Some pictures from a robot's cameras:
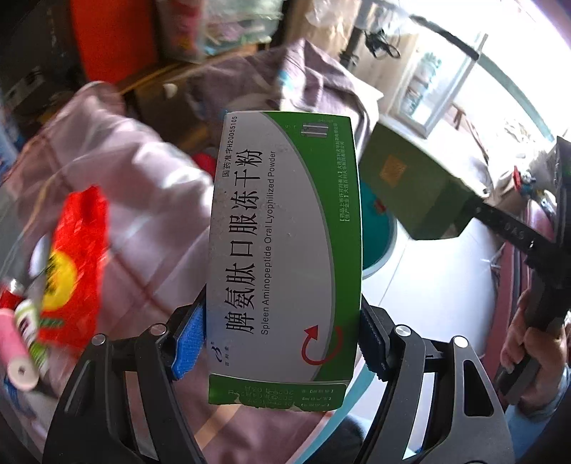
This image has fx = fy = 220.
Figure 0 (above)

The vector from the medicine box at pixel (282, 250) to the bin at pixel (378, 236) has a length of 0.33 meters.
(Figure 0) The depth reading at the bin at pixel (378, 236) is 0.37 meters.
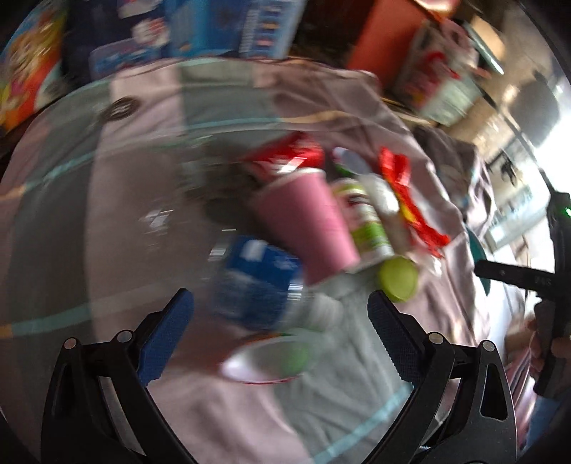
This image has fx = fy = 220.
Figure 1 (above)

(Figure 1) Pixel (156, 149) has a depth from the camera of 0.23 meters.
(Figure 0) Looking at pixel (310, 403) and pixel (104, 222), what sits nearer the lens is pixel (310, 403).
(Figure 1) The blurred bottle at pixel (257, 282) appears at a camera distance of 0.13 meters.
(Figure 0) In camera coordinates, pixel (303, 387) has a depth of 0.09 meters.
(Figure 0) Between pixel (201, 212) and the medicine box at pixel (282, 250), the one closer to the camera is the medicine box at pixel (282, 250).
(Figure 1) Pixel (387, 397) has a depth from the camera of 0.16 meters.
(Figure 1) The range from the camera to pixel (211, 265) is 0.19 meters.
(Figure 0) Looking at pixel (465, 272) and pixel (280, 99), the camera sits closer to pixel (280, 99).
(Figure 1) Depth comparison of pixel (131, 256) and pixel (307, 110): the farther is pixel (307, 110).
